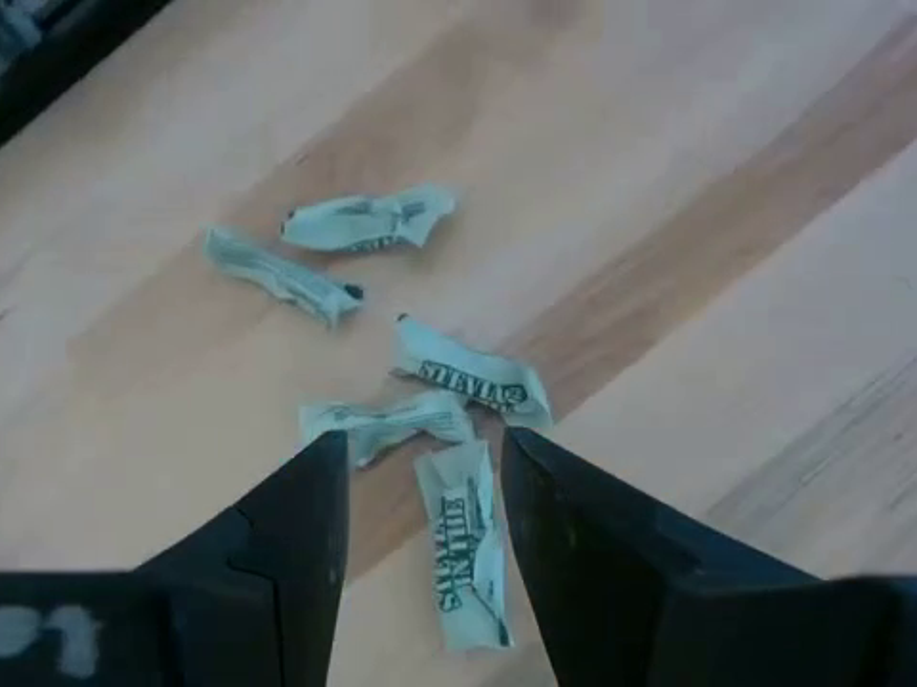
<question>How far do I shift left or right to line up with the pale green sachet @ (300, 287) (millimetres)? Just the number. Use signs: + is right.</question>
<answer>-35</answer>
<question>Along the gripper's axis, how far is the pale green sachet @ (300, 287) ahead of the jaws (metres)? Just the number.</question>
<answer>0.101</answer>
